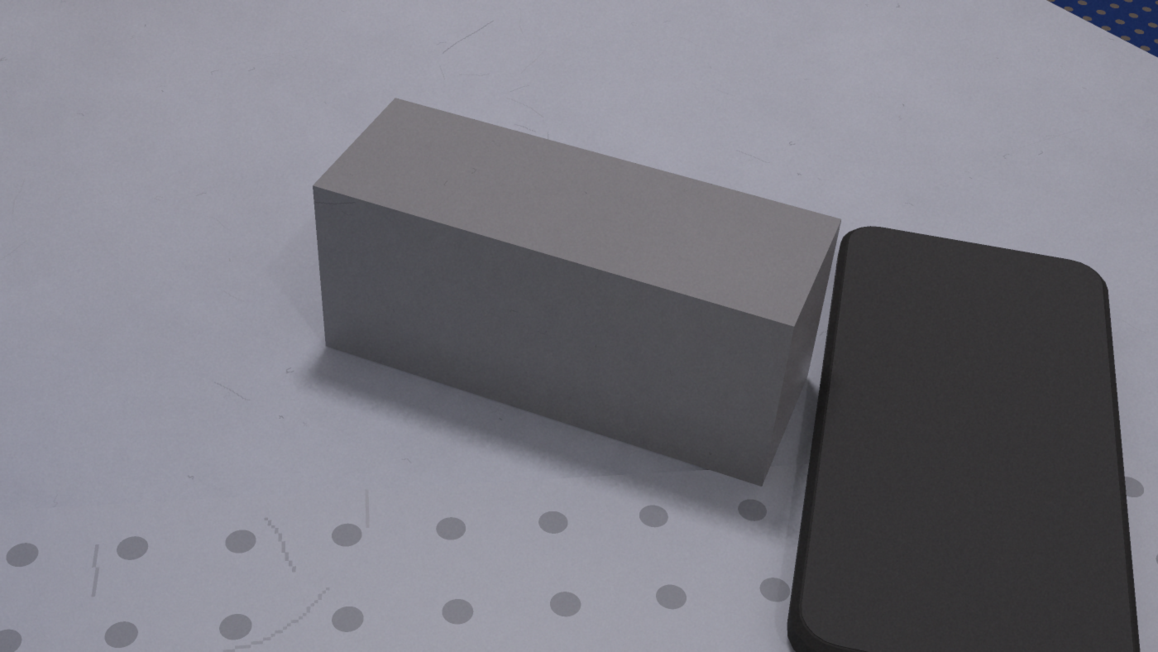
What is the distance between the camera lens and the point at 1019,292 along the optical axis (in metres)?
0.377

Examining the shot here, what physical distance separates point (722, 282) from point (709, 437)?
0.129 ft

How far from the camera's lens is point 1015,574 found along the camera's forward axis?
30.6 cm

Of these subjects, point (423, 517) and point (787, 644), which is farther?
point (423, 517)

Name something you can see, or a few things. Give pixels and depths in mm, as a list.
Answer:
- block [573, 285]: 316 mm

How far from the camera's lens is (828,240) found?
323 mm

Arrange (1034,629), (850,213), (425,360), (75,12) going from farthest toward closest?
1. (75,12)
2. (850,213)
3. (425,360)
4. (1034,629)

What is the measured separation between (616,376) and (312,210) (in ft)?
0.386

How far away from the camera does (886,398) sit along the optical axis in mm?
344

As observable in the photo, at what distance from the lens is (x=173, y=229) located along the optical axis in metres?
0.392

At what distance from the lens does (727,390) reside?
318 millimetres

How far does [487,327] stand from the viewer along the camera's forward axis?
1.096 feet

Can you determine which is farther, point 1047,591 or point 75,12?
point 75,12

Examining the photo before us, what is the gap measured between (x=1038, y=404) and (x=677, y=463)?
8.8 cm

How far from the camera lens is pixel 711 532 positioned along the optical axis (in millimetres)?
321

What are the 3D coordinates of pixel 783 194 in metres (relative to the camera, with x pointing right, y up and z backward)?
(0.059, 0.038, -0.419)

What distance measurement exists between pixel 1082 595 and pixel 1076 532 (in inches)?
0.69

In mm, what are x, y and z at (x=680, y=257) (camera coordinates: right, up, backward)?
(22, 15, -315)
